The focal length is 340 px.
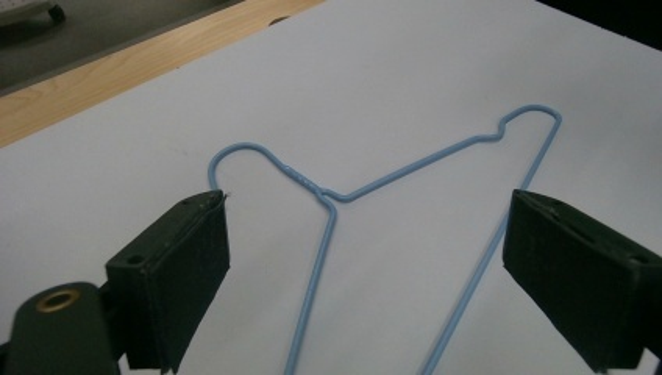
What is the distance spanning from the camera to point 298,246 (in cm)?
21.5

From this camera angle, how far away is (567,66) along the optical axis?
0.338 meters

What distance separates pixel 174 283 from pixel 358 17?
376 mm

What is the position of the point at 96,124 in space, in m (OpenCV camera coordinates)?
(-0.186, -0.050, 0.267)

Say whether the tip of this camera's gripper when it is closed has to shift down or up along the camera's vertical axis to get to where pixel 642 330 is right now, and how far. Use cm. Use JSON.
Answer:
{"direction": "down", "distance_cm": 1.8}

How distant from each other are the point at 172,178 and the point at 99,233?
0.056 m

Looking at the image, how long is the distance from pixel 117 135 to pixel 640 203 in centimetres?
39.5

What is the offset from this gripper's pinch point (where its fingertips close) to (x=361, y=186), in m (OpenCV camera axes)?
(0.012, -0.007, 0.131)

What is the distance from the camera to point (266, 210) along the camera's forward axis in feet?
0.753

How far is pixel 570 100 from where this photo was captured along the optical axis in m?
0.307

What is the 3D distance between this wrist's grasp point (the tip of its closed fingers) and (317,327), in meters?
0.105

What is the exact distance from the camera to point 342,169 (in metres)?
0.252

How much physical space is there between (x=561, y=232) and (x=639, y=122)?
1.048 feet

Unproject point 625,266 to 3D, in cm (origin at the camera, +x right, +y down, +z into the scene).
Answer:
(5.2, 1.4, 5.9)

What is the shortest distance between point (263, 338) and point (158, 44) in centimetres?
32.7

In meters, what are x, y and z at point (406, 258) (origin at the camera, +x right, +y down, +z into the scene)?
(0.049, 0.045, 0.213)

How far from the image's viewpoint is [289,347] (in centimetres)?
18.1

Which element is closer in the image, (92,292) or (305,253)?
(92,292)

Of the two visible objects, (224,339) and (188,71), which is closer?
(224,339)

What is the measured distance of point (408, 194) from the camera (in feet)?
0.792

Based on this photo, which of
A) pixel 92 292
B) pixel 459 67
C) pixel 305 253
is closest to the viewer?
pixel 92 292

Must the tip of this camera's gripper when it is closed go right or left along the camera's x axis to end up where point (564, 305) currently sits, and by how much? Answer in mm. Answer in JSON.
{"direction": "right", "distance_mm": 40}

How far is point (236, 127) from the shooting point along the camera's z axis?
0.272 m

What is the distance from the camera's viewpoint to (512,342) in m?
0.186

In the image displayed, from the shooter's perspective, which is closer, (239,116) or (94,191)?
(94,191)

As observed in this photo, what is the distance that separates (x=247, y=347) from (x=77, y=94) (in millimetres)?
291

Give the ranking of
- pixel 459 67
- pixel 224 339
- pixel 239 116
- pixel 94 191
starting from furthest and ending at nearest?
pixel 459 67 > pixel 239 116 > pixel 94 191 > pixel 224 339
